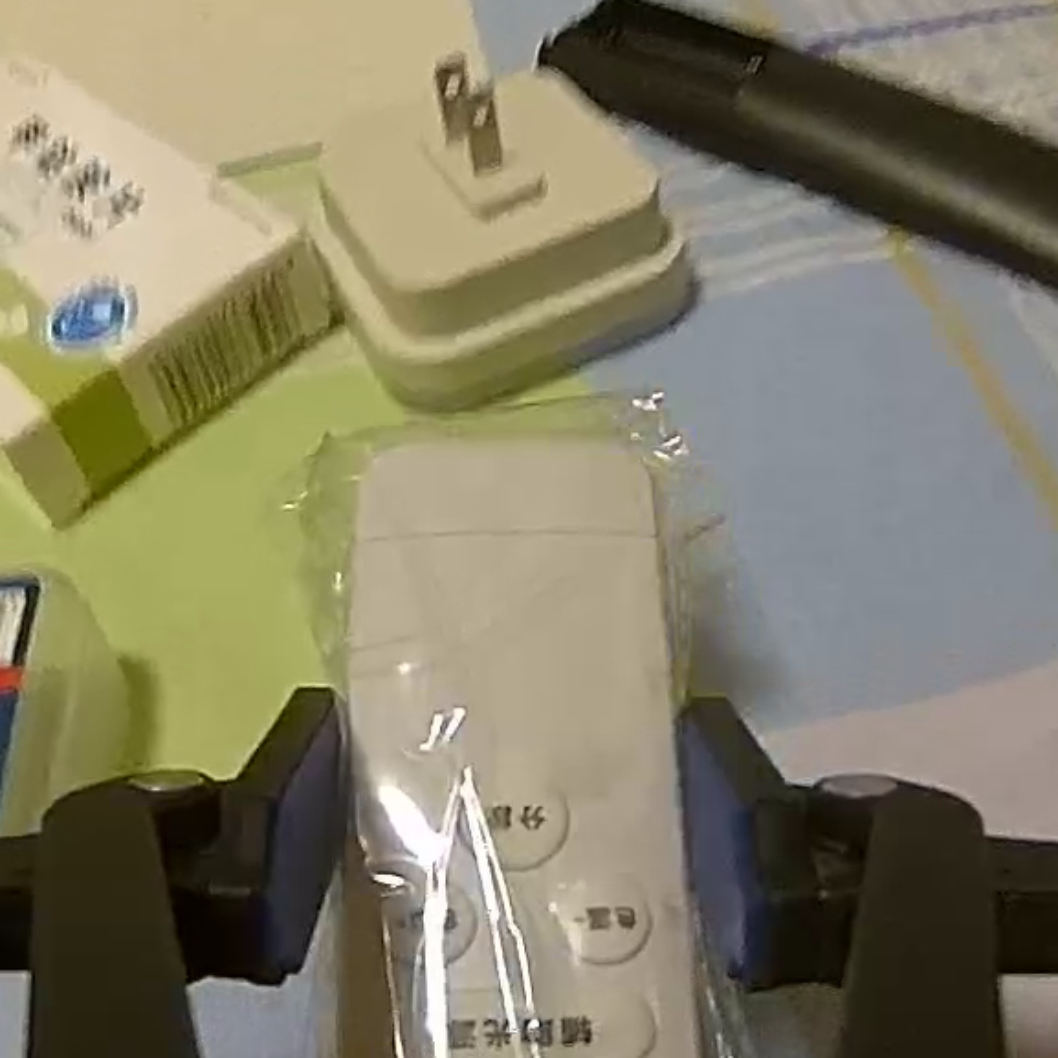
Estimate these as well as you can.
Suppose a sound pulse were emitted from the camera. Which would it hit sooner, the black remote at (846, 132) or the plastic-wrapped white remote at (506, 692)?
the plastic-wrapped white remote
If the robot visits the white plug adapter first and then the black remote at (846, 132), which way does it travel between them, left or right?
right
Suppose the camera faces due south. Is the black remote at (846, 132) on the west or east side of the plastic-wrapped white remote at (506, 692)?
west
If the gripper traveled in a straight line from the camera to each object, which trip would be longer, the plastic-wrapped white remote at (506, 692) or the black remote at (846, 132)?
the black remote
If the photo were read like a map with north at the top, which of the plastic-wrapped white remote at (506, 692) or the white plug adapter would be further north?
the white plug adapter
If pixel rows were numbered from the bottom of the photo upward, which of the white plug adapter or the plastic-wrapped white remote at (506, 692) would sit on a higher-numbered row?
the white plug adapter
